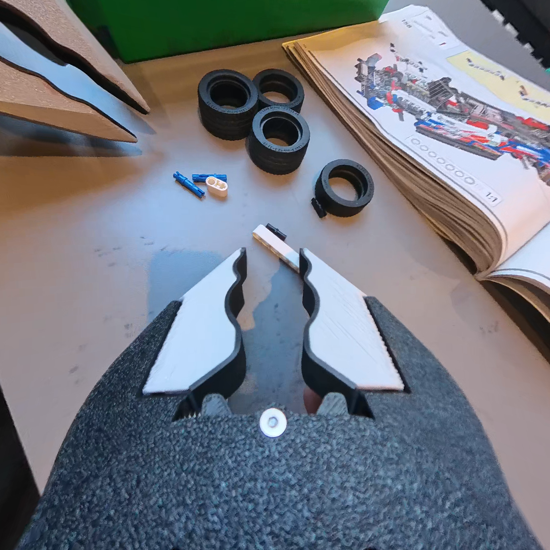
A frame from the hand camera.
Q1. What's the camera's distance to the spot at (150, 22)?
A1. approximately 0.166 m

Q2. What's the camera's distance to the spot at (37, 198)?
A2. approximately 0.146 m

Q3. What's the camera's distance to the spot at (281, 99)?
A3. approximately 0.199 m

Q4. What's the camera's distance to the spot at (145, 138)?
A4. approximately 0.169 m

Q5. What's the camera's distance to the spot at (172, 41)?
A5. approximately 0.183 m

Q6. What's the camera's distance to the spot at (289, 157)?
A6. approximately 0.163 m

